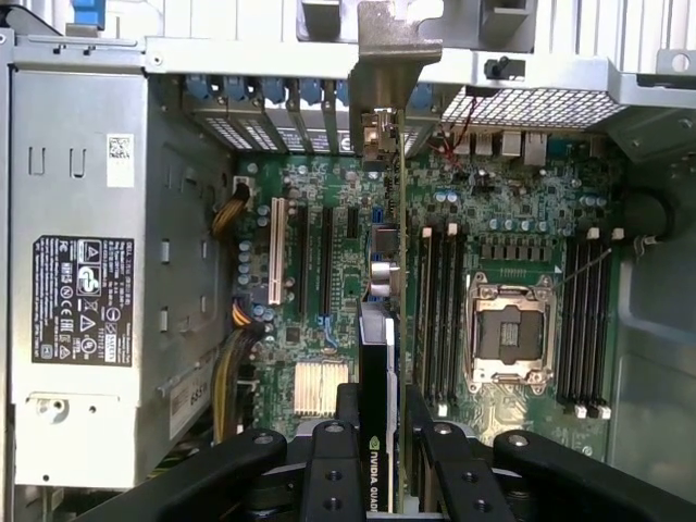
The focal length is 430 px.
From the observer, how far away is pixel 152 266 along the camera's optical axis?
0.736 feet

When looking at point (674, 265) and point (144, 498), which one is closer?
point (144, 498)

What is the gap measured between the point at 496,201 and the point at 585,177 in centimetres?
7.8

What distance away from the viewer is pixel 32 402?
21.6 centimetres

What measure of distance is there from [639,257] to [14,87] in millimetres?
427

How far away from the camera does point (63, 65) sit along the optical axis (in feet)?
0.671

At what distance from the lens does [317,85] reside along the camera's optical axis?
0.226 meters

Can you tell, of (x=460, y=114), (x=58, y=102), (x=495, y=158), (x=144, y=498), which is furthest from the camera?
(x=495, y=158)

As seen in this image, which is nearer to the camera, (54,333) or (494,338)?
(54,333)

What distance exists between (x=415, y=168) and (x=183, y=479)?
305 mm

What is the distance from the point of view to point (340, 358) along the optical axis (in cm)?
36.1

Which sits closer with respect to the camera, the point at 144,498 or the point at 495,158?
the point at 144,498

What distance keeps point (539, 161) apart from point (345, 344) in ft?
0.691

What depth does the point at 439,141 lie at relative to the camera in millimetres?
336

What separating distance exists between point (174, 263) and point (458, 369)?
241mm

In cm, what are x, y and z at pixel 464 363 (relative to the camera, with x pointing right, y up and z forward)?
(9.8, -8.3, 36.2)

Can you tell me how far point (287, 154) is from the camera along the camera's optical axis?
1.154 feet

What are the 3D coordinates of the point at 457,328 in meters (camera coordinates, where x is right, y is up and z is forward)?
(0.090, -0.053, 0.357)

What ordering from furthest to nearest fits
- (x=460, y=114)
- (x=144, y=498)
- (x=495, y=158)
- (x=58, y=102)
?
(x=495, y=158) → (x=460, y=114) → (x=58, y=102) → (x=144, y=498)

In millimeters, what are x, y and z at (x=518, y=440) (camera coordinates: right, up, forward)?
(41, -43, 104)

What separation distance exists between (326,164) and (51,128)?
0.193m

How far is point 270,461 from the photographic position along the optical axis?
0.324ft

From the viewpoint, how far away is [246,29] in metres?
0.366
